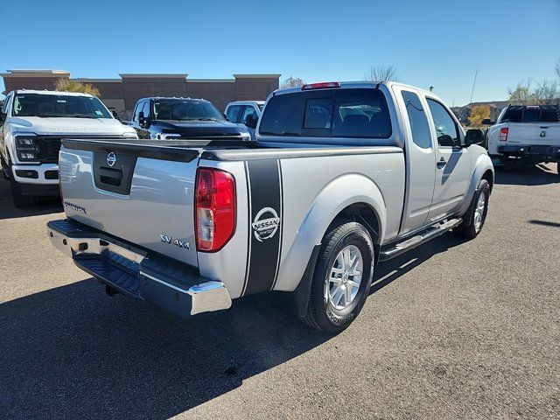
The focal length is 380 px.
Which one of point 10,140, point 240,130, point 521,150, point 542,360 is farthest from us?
point 521,150

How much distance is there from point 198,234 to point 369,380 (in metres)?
1.53

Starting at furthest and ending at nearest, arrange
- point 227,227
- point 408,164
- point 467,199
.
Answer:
point 467,199
point 408,164
point 227,227

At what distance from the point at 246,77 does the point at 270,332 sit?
50043 mm

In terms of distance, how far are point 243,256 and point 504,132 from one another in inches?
479

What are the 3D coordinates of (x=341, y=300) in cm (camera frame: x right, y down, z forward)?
(51, 76, 316)

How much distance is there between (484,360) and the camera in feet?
9.16

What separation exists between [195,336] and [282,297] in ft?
2.73

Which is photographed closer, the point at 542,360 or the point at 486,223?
the point at 542,360

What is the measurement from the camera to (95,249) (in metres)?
2.96

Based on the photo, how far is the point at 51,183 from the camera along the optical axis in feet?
21.4

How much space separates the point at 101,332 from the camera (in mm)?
3080

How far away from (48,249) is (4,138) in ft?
11.7

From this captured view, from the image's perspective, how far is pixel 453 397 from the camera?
2408mm

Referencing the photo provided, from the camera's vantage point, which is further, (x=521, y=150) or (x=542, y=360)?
(x=521, y=150)

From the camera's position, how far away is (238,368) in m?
2.68

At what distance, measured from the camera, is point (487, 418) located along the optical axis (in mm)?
2236

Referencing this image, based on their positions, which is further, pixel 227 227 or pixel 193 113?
pixel 193 113

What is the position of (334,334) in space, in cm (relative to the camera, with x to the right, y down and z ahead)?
(45, 102, 311)

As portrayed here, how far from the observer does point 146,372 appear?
2.62 m

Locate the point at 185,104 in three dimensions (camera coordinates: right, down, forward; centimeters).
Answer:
(-256, -284, 1022)

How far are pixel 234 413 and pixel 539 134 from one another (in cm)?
1251

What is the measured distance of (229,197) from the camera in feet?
7.00
